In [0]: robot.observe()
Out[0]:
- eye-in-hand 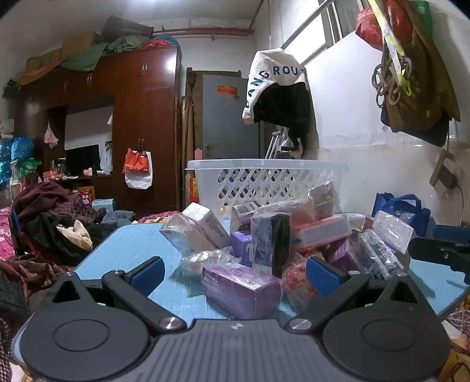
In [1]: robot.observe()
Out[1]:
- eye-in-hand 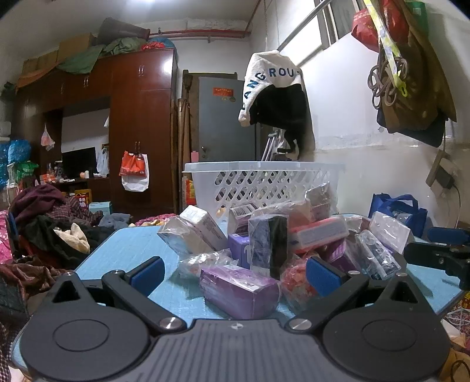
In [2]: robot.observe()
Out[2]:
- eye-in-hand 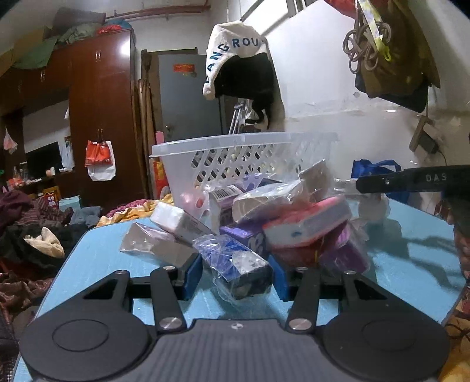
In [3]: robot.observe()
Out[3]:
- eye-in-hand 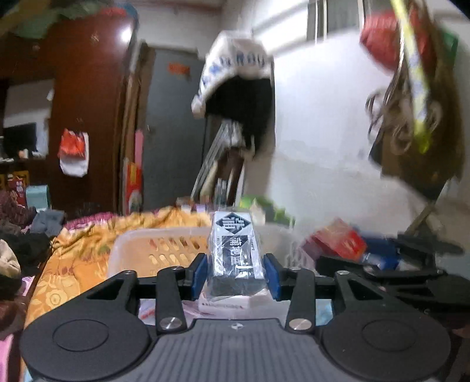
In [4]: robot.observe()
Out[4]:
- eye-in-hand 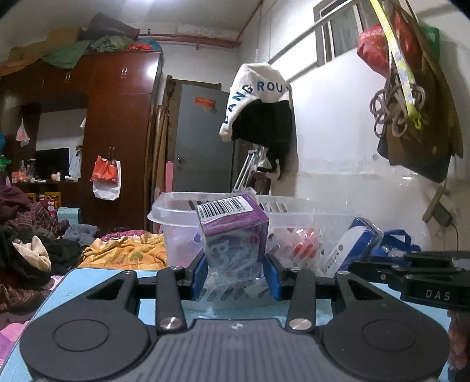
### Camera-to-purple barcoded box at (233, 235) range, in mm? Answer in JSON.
{"value_mm": 134}

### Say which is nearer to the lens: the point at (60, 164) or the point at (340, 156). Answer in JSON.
{"value": "point at (340, 156)"}

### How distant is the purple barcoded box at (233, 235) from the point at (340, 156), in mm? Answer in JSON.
{"value_mm": 1055}

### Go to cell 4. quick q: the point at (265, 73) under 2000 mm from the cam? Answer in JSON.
{"value": true}

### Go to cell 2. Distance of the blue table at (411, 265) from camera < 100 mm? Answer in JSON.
{"value": false}

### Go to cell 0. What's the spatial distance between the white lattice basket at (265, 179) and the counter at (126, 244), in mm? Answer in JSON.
{"value_mm": 255}

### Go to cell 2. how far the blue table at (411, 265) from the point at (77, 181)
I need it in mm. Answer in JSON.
{"value_mm": 2769}

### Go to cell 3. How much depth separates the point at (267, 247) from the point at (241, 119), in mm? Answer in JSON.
{"value_mm": 856}

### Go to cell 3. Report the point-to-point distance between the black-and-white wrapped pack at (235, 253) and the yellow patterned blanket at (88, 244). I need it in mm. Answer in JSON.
{"value_mm": 1016}

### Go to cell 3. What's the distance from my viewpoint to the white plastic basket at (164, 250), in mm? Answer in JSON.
{"value_mm": 324}

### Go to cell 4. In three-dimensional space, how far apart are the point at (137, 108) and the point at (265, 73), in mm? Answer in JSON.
{"value_mm": 1504}

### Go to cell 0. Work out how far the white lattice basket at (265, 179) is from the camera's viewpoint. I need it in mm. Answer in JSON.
{"value_mm": 337}

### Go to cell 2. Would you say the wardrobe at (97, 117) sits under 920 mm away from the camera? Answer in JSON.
{"value": false}

